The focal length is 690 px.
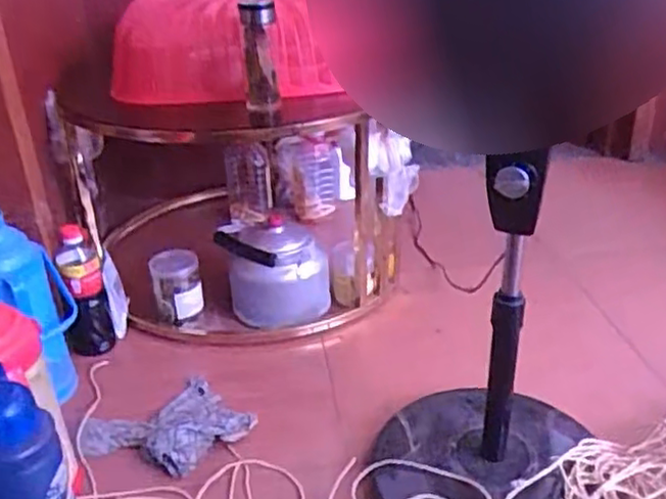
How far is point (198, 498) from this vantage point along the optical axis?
1033mm

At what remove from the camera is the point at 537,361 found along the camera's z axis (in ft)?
4.146

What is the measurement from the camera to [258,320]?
1410 millimetres

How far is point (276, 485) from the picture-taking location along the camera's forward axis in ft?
3.509

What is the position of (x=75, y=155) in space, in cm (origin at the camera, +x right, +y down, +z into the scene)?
(-49.8, -18.1, 133.7)

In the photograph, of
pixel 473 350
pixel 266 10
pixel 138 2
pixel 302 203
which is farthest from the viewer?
pixel 302 203

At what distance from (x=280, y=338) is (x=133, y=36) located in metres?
0.693

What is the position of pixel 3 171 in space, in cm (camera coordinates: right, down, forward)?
(-53.9, -12.8, 113.2)

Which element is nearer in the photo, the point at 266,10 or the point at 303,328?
the point at 266,10

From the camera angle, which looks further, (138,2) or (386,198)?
(138,2)

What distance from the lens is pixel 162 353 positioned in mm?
1380

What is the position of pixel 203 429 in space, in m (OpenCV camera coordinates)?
(-0.210, 0.292, 1.123)

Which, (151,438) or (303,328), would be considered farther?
(303,328)

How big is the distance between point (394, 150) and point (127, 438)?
2.225 feet

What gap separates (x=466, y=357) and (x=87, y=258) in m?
0.719

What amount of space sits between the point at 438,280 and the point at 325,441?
0.476 metres

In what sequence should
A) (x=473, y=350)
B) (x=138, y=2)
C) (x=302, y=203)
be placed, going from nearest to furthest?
(x=473, y=350)
(x=138, y=2)
(x=302, y=203)

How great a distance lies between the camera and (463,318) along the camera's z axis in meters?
1.324

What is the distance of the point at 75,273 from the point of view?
1.237 metres

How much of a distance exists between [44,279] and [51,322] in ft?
0.243

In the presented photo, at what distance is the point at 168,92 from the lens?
142.3 centimetres

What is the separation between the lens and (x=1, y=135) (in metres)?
1.106

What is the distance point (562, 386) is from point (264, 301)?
587 millimetres
